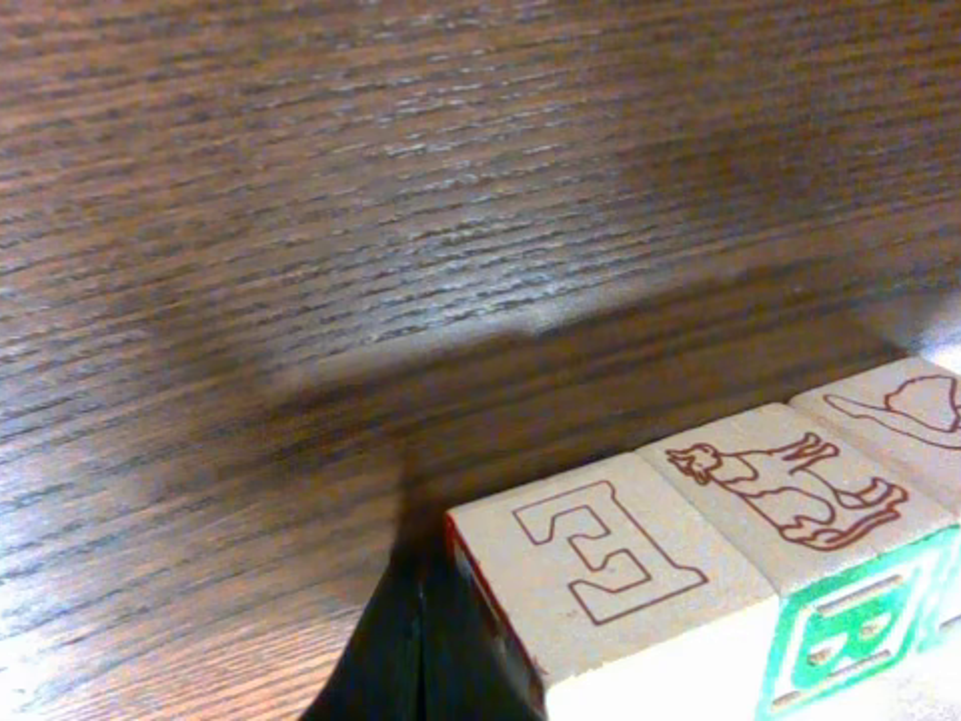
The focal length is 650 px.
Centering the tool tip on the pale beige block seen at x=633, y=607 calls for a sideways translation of 25 millimeters right.
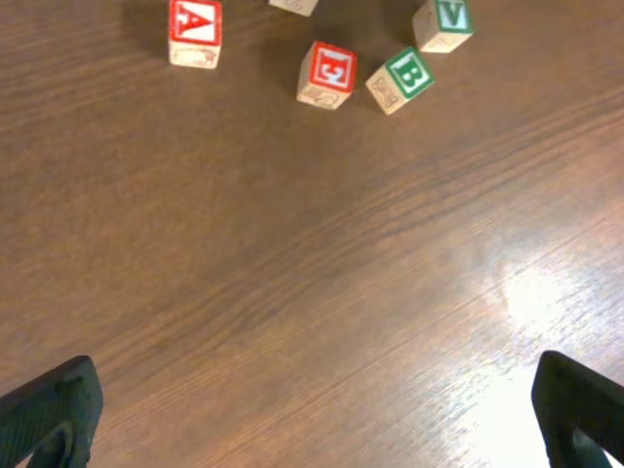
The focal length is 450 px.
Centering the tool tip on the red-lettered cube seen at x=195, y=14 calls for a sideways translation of 74 millimeters left.
